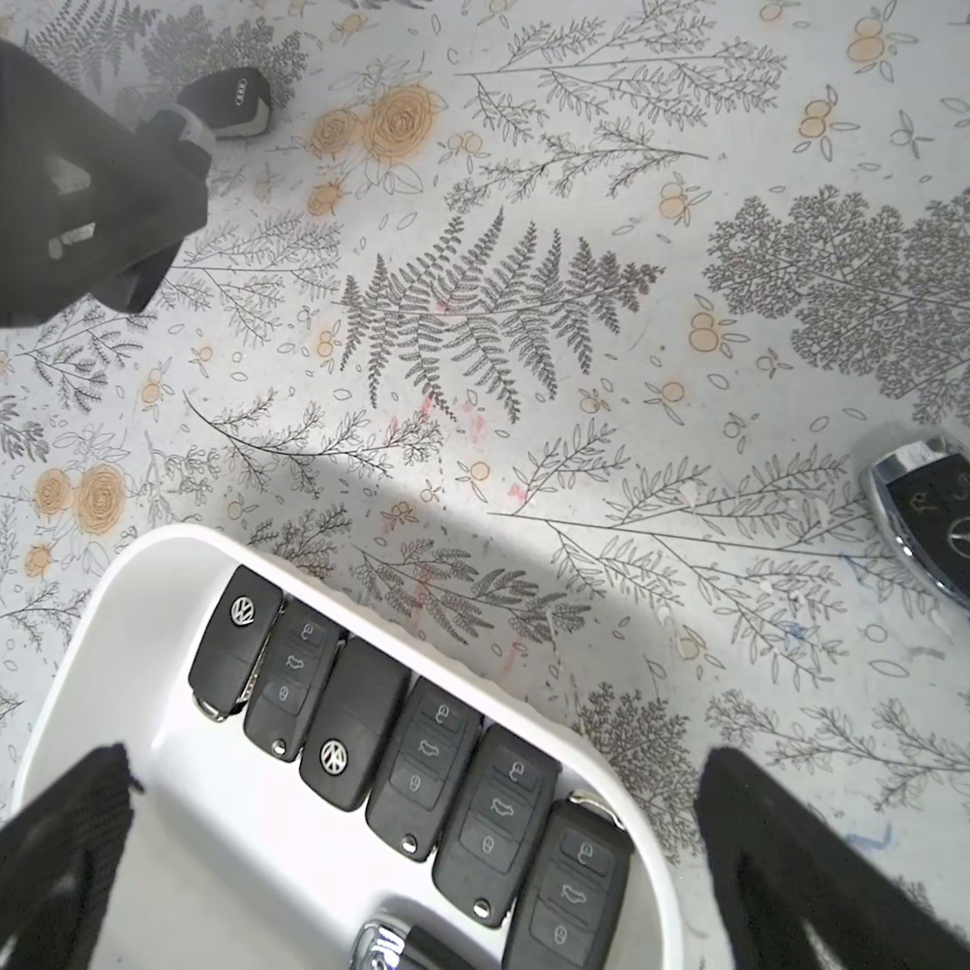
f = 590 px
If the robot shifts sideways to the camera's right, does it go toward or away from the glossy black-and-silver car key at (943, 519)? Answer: toward
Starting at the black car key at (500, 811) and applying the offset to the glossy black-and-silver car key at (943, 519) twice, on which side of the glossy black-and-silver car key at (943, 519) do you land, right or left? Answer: right
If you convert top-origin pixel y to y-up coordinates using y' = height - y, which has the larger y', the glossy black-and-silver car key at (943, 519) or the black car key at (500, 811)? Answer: the glossy black-and-silver car key
